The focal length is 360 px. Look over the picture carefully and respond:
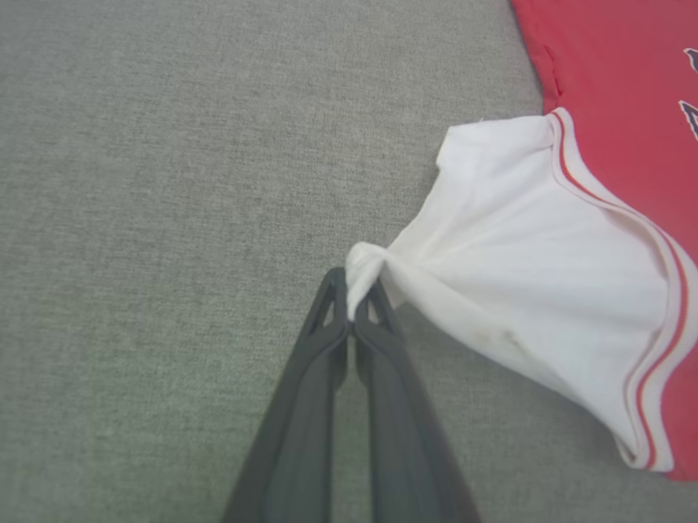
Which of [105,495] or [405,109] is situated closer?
[105,495]

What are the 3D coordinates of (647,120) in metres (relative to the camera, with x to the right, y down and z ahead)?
(0.170, -0.080, 0.191)

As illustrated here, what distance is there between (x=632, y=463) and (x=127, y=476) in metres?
0.171

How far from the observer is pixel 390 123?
170 mm

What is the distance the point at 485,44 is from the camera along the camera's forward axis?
208 mm

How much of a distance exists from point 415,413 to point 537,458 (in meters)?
0.092

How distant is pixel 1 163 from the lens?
14.6 cm

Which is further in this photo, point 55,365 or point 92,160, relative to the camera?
point 92,160

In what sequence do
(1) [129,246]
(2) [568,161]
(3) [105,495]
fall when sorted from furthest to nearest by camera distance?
(2) [568,161] > (1) [129,246] > (3) [105,495]

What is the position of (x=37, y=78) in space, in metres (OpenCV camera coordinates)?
(-0.149, -0.088, 0.168)

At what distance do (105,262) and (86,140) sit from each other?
6.0cm

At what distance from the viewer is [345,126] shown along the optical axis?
0.167 m

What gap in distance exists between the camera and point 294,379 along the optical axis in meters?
0.071

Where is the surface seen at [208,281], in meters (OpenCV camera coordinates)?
(-0.052, 0.007, 0.135)

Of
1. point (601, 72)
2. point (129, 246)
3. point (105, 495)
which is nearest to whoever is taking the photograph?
point (105, 495)

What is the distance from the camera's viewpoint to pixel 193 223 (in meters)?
0.143

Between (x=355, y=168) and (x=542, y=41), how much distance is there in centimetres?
15.8

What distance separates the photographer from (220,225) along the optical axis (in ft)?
0.470

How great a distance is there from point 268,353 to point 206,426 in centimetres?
3.0

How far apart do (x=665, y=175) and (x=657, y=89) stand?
0.073 metres

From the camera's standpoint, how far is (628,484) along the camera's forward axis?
0.126 meters

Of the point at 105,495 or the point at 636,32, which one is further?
the point at 636,32

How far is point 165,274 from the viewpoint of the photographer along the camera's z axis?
0.135 meters
